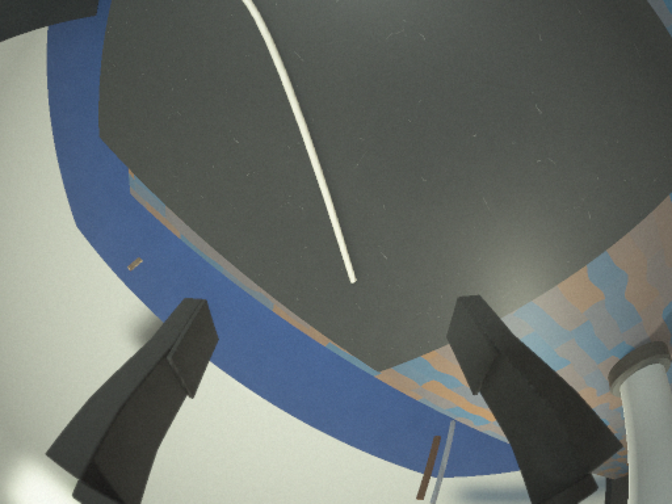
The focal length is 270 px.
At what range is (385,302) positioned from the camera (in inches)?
9.65

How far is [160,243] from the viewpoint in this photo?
2.17m

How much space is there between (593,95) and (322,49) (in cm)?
16.9

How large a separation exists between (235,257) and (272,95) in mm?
189

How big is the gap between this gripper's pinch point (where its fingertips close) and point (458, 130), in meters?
0.13

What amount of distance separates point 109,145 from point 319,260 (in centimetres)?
36.6

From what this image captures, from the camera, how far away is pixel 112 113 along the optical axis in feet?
0.80

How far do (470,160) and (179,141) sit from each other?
260 mm

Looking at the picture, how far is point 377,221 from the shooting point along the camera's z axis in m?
0.20

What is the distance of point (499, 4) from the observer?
0.08m

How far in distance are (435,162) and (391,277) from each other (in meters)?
0.10

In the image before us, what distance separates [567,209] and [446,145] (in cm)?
9.4

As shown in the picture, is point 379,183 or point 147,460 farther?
point 379,183

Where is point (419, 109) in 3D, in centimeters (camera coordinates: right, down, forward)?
(4.9, -8.4, 14.1)

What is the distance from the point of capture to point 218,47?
0.16m

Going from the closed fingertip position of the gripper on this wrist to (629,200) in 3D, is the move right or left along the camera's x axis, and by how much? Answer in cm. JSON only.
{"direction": "right", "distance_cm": 19.8}

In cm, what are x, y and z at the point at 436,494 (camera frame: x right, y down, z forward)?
(83.0, 200.1, 150.0)

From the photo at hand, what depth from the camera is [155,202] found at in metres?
0.31

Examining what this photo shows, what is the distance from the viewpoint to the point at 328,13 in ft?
0.40

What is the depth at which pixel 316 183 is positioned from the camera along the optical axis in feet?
0.65

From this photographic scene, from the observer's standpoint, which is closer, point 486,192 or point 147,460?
point 147,460

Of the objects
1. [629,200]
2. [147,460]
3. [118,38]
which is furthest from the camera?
[118,38]

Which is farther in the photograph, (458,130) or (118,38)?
(118,38)

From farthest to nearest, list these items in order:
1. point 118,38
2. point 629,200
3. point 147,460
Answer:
point 118,38
point 629,200
point 147,460

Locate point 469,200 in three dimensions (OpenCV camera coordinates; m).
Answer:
(0.087, -0.034, 0.160)

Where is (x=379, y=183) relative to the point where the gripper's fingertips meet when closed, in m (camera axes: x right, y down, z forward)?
(0.031, -0.075, 0.075)

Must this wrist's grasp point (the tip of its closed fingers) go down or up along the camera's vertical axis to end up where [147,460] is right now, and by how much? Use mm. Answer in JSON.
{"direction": "down", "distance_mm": 35}
